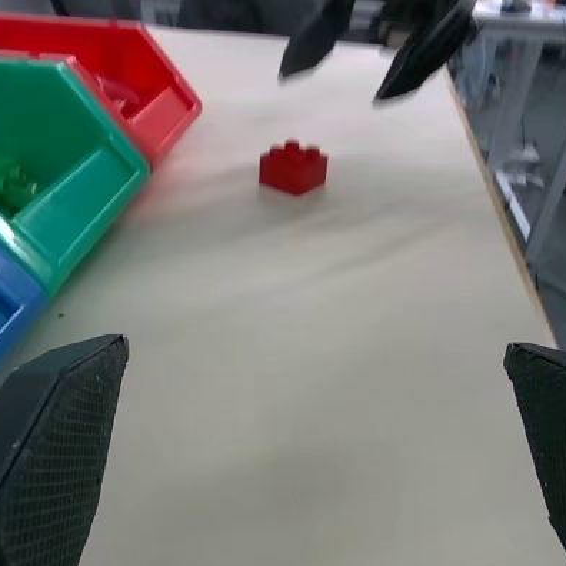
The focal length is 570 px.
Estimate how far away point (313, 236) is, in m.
0.305
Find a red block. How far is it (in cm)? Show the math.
Position in the image: (292, 169)
Edges: (262, 158), (325, 177)
Apparent span = sqrt((325 - 262)**2 + (177 - 158)**2) = 66 px
True span ~ 4.1 cm
Depth = focal length * true span / apparent span = 570 * 4.1 / 66 = 35.4 cm
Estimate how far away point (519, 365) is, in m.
0.101
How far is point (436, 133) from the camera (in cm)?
45.3
